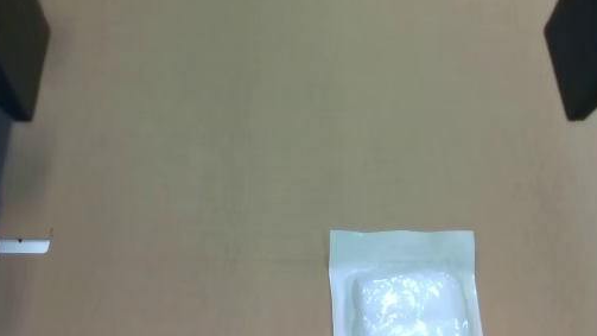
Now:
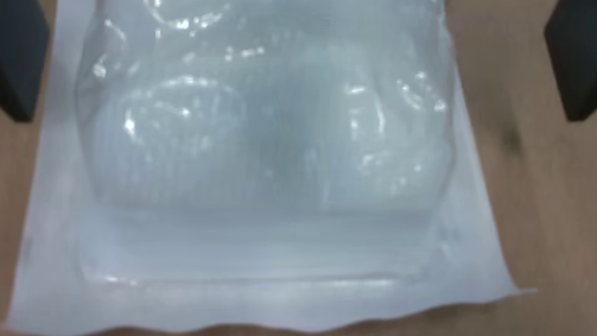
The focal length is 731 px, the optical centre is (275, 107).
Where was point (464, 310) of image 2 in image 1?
out of view
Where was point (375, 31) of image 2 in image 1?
[445, 320]
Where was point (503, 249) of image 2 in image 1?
out of view
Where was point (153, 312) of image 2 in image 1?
out of view
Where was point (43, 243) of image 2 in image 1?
out of view
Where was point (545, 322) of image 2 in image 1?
out of view
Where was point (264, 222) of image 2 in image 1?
out of view
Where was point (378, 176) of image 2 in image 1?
out of view
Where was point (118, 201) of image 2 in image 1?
out of view
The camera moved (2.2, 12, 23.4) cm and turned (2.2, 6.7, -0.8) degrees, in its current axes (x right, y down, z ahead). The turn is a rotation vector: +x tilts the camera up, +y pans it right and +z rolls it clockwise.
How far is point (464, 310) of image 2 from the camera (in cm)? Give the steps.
In image 1: out of view, so can't triangulate
Estimated depth ≈ 11.1 cm
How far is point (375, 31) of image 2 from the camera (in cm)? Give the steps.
In image 1: (445, 320)
Lens distortion: small
Corrected for the turn = (445, 320) rotated by (-2.2, -6.7, 0.8) degrees = (355, 348)
Parallax in y = 348 - 31 = 317 px
Pixels from centre = 348 - 107 = 241 px
Depth = (focal length * move down - pixels from centre * move ahead) / parallax = (731 * 12 - 241 * 23.4) / 317 = (8772 - 5639.4) / 317 = 3132.6 / 317 = 9.9 cm
